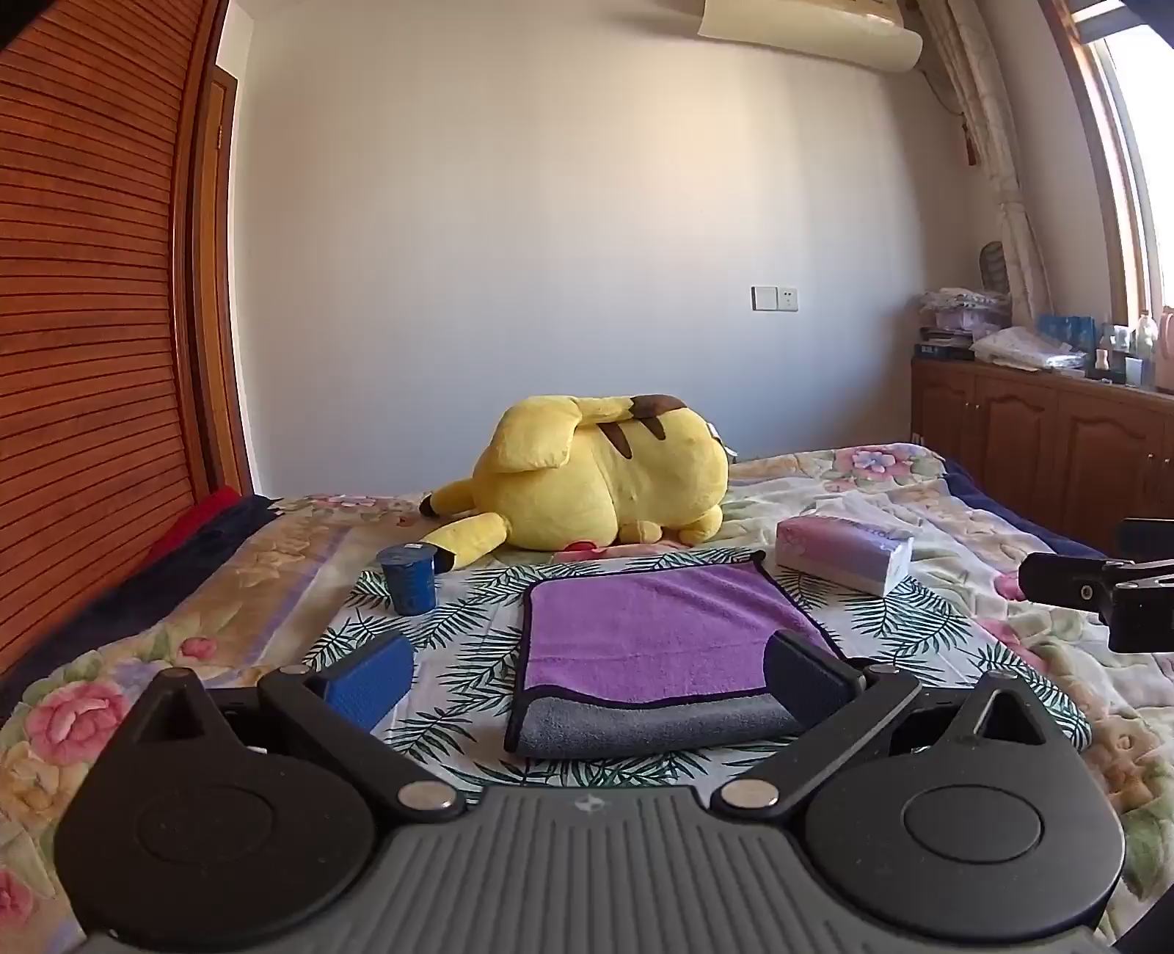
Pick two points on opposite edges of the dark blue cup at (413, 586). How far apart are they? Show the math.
Actual size: about 8.0 cm
Edge pixels: (408, 543), (417, 615)
Apparent size = sqrt((417 - 408)^2 + (615 - 543)^2) = 73 px
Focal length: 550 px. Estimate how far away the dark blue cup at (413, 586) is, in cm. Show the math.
Distance = focal length * actual size / apparent size = 550 * 8.0 / 73 = 60.3 cm
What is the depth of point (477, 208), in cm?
158.0
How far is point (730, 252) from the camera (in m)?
1.671
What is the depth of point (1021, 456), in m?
1.246
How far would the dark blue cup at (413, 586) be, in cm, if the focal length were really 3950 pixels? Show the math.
Distance = focal length * actual size / apparent size = 3950 * 8.0 / 73 = 432.9 cm
